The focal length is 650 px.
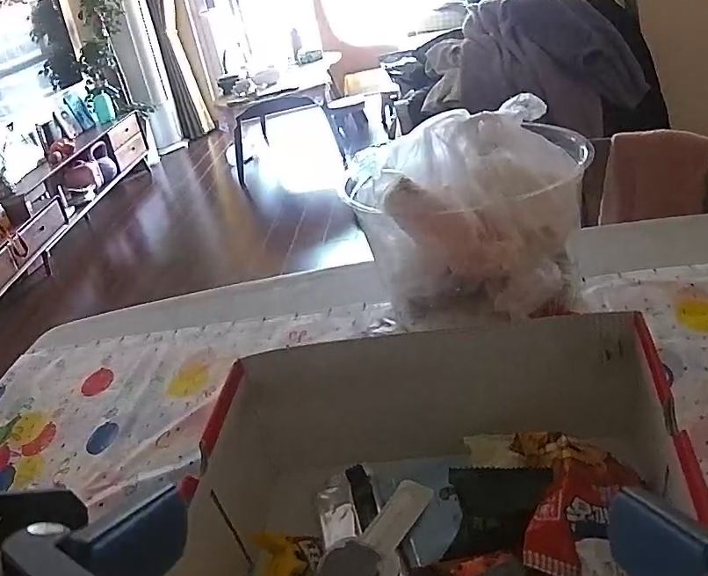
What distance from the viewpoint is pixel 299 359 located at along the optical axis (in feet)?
1.49

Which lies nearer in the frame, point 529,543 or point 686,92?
point 529,543

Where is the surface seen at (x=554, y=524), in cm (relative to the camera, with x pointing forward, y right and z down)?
(31.5, 10.4, 12.3)

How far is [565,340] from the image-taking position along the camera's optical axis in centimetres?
41.5

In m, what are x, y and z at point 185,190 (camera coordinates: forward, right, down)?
(4.050, -1.071, -0.627)

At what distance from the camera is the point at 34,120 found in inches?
147.26

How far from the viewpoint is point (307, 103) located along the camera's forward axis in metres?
3.62

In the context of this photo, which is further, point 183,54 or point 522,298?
point 183,54

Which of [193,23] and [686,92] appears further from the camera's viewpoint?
[193,23]

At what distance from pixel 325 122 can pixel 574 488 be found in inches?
160.14

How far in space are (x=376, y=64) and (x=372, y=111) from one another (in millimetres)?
432

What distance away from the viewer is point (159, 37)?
4.62m

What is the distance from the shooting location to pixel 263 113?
3.58m

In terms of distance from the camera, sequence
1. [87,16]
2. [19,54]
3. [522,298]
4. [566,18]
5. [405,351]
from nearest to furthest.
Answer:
[405,351] → [522,298] → [566,18] → [19,54] → [87,16]

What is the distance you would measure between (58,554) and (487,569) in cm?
28.5

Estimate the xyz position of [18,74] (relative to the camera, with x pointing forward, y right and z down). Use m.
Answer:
(3.591, -2.117, -1.370)

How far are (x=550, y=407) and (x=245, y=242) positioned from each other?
106.84 inches

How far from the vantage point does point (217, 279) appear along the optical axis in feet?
9.11

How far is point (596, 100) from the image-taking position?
1850 mm

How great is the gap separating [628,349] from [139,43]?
4.74 metres

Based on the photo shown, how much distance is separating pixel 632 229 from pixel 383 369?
1.381 ft

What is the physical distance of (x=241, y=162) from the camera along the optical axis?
367.3 centimetres

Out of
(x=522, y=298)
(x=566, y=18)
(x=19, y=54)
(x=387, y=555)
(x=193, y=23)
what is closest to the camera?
(x=387, y=555)
